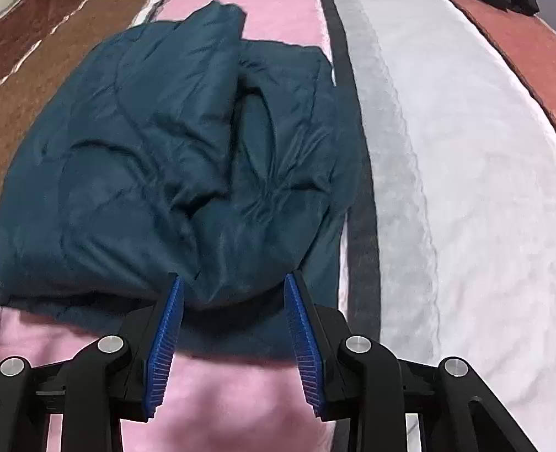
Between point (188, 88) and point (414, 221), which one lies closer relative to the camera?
point (188, 88)

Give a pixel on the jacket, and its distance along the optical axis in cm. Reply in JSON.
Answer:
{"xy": [161, 168], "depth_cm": 17.8}

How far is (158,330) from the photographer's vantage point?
0.277ft

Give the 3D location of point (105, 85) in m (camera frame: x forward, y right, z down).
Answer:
(0.212, -0.127, -0.105)

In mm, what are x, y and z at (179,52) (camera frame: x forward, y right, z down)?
(200, -64, -118)

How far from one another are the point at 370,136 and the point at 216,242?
0.250 m

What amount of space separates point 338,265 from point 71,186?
0.182 metres

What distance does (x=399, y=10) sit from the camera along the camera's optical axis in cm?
52.2

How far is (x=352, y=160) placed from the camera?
271 millimetres

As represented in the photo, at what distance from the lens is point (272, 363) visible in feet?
0.797

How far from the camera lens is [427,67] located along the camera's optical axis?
0.412 m

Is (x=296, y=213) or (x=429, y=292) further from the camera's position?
(x=429, y=292)

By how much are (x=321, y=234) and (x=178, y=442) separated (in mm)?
188

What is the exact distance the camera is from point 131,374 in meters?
0.069

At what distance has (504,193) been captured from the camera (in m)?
0.295

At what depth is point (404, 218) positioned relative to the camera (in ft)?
0.963

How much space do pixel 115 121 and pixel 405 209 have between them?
253 millimetres
